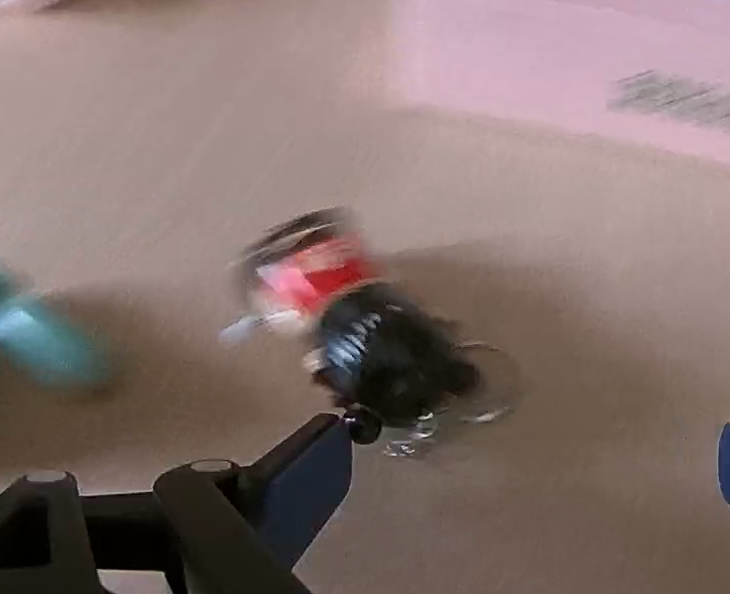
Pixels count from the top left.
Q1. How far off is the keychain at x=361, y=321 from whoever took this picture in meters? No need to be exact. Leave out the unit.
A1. 0.17

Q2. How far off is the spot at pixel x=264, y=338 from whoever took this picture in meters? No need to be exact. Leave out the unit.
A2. 0.21

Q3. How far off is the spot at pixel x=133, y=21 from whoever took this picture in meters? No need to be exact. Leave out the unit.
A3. 0.32

